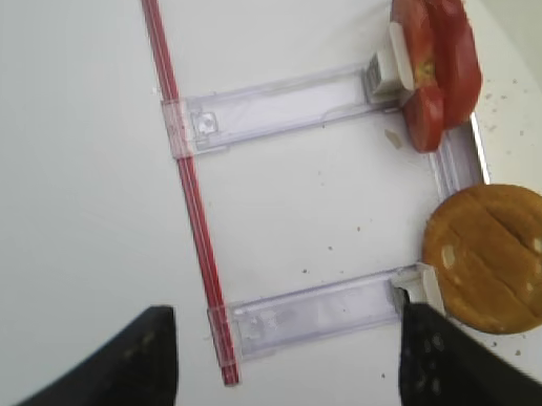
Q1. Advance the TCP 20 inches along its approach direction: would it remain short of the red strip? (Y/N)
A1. N

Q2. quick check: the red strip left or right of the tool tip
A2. left

